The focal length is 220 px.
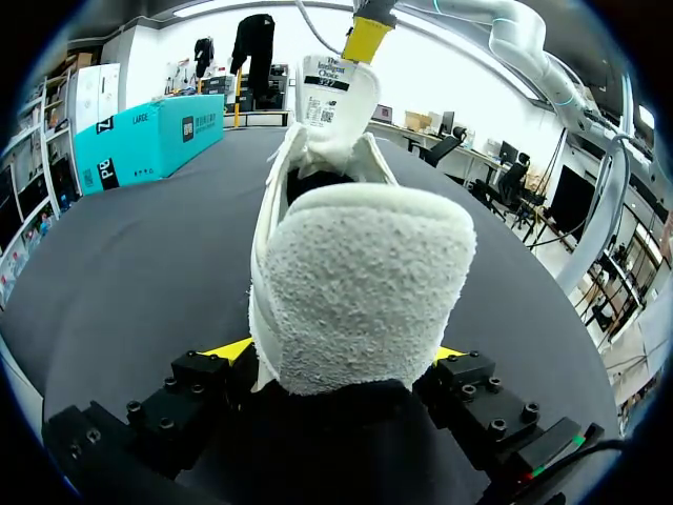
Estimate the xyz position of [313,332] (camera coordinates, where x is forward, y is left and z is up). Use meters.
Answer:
(0.060, 0.006, -0.021)

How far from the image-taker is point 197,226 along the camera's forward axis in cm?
20.9

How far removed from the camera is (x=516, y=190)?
2.30 metres

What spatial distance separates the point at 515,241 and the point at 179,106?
27.73 inches

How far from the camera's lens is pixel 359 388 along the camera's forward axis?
6.5 cm

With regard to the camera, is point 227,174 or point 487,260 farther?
point 227,174

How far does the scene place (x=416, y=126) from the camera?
8.198 feet

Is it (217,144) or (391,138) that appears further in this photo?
(391,138)

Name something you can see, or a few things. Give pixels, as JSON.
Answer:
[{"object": "tongue", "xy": [337, 96]}]

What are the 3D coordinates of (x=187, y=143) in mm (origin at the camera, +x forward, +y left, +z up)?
(361, 323, 251)

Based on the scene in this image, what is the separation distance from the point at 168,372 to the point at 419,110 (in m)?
3.69

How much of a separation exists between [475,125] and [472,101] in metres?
0.46

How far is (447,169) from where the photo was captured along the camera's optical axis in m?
3.33

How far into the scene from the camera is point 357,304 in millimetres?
56

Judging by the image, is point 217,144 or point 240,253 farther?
point 217,144

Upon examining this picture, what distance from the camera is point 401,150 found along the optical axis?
2.366 feet

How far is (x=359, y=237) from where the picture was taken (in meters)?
0.05

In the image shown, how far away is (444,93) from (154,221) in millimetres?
3905
